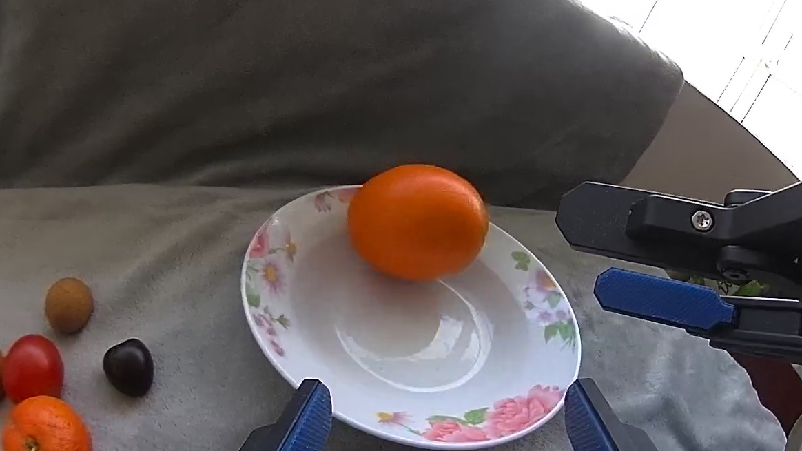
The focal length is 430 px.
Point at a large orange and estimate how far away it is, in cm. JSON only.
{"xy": [416, 223], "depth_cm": 20.7}
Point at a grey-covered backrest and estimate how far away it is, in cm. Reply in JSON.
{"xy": [179, 36], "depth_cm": 19.5}
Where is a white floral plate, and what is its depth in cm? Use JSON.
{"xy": [470, 359], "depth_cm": 22.9}
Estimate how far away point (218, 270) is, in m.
0.20
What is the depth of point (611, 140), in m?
0.39
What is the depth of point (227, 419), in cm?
15.4
